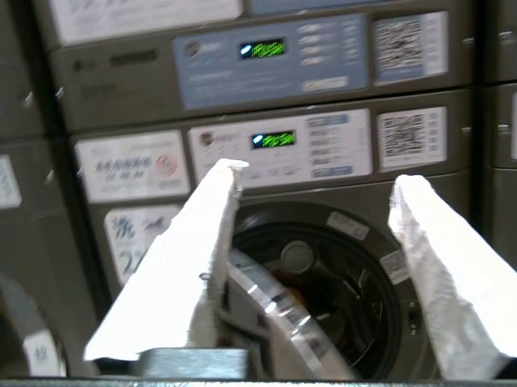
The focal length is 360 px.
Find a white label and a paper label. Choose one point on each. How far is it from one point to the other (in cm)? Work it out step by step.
White label: pixel (132, 164), depth ≈ 55.7 cm
Paper label: pixel (326, 151), depth ≈ 54.4 cm
Difference in the image plane ≈ 30.1 cm
Depth difference = 55.7 − 54.4 = 1.3 cm
Straight-line distance = √(difference in the image plane² + depth difference²) = √(30.1² + 1.3²) = 30.1 cm
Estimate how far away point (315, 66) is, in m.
0.507
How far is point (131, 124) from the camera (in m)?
0.540
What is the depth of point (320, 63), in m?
0.506
